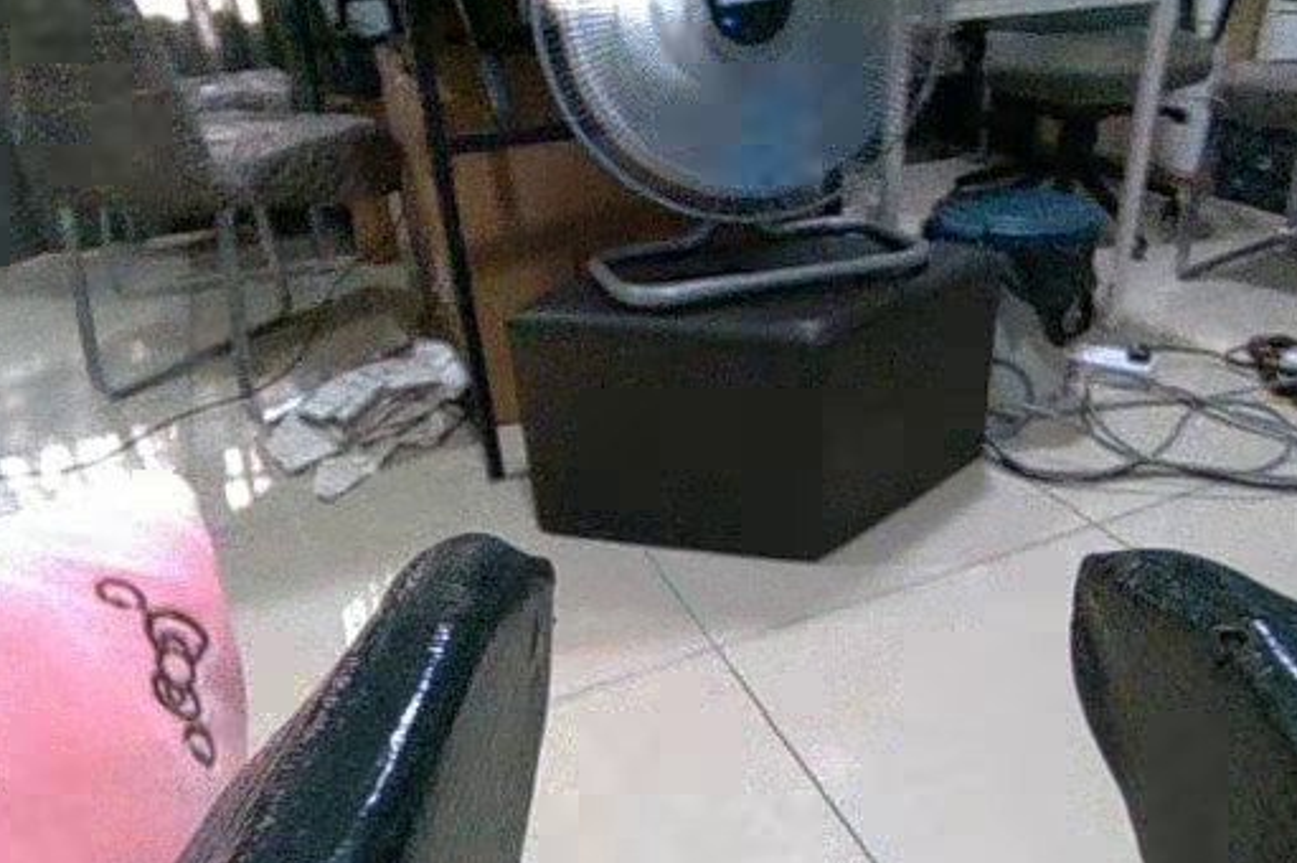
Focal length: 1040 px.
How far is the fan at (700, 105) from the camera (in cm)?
113.6
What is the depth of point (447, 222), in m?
1.234
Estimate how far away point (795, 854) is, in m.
0.850
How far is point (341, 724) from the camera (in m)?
0.065
